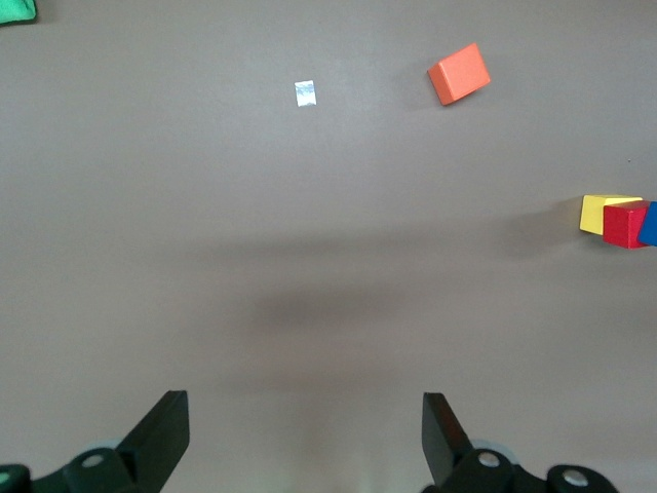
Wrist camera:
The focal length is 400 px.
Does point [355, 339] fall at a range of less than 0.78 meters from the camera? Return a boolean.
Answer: true
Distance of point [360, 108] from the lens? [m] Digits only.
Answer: 0.523
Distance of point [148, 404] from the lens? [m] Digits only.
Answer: 0.614
